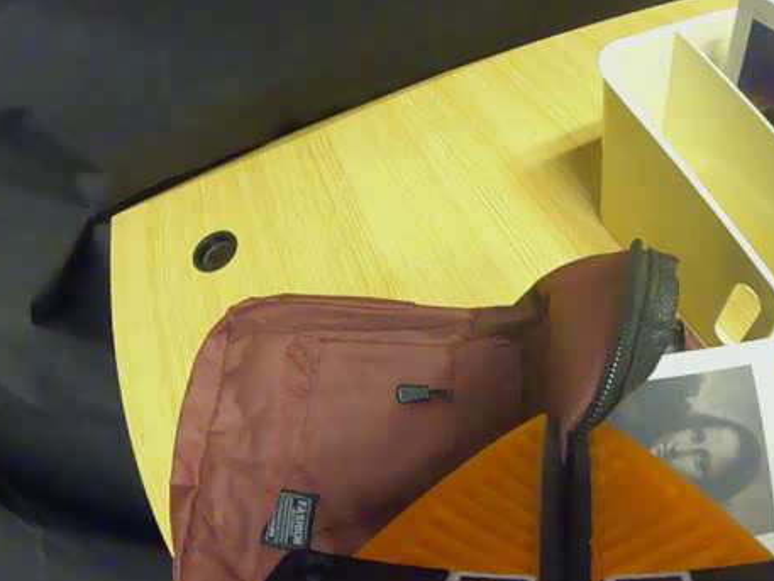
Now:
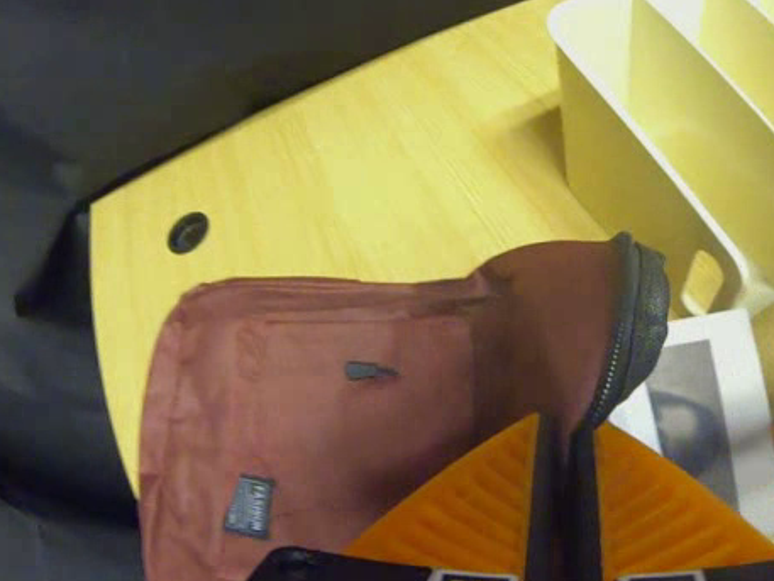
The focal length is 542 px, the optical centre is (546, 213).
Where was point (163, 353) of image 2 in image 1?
[204, 365]
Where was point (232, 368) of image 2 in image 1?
[279, 383]
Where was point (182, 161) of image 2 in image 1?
[208, 179]
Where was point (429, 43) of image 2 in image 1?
[461, 72]
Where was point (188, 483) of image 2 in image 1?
[225, 496]
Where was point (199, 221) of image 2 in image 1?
[225, 239]
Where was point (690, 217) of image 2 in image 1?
[730, 249]
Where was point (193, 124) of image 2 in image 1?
[224, 141]
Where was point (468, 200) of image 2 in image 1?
[503, 231]
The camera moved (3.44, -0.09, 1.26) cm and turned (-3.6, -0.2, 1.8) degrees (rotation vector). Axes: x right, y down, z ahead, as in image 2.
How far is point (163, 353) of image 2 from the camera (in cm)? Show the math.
Match in image 1: (204, 365)
Lens distortion: too large to triangulate
Estimated depth: about 28.7 cm
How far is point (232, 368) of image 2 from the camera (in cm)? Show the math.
Match in image 1: (279, 383)
Lens distortion: too large to triangulate
Estimated depth: about 29.6 cm
